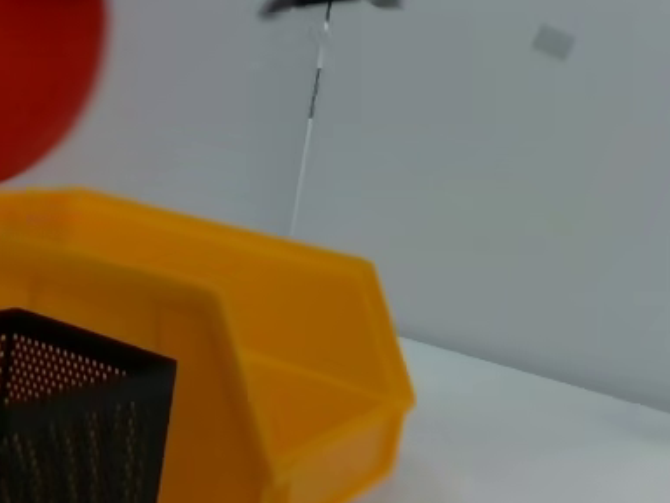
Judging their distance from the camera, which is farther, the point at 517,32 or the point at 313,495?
the point at 517,32

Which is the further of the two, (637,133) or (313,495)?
(637,133)

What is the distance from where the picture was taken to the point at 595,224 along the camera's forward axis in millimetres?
814

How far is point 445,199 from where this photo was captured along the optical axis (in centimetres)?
85.6

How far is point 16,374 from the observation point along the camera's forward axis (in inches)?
14.32

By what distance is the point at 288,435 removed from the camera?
51.2 cm

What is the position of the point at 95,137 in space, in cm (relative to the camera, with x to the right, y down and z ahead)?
(-14.9, -7.1, 66.1)

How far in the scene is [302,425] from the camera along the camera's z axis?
509 millimetres

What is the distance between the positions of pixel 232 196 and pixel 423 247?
0.163 metres

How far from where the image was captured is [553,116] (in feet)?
2.683

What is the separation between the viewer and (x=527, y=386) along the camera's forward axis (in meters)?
0.797

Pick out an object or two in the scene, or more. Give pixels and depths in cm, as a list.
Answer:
- trash can [276, 381]: 51.8 cm

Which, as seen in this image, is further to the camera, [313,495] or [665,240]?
[665,240]

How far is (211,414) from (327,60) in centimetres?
54.2

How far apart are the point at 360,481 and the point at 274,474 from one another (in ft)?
0.316

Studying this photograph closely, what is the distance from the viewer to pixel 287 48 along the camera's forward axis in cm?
84.3

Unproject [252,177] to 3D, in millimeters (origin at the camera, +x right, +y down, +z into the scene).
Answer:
(-66, -59, 842)

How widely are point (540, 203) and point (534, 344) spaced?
112 millimetres
